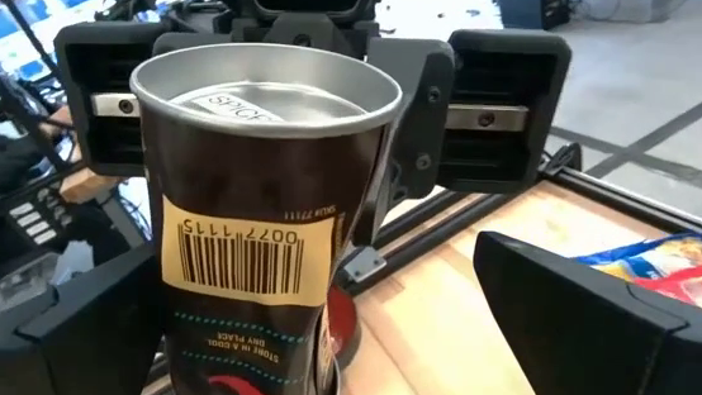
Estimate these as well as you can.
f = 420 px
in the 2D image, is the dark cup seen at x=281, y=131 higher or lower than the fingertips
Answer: higher
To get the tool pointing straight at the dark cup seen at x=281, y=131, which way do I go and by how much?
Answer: left 0.013 m, then up 0.043 m
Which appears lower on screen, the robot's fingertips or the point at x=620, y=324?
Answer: the point at x=620, y=324
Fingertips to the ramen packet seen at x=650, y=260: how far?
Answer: 0.369 m
